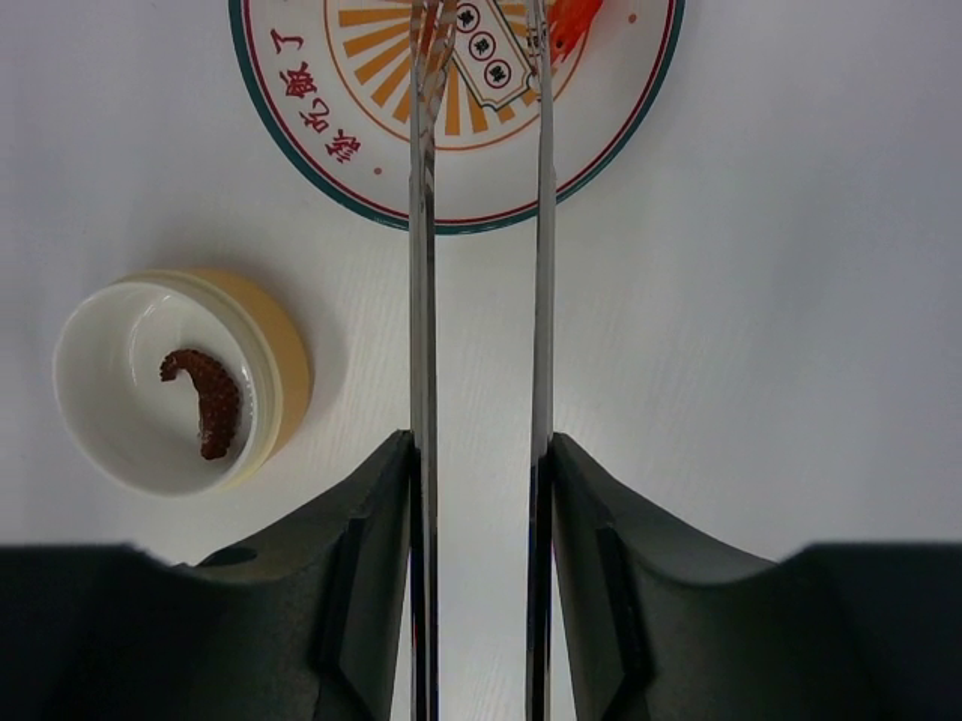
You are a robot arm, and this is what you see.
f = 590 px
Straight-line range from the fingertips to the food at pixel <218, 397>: 8.2 inches.
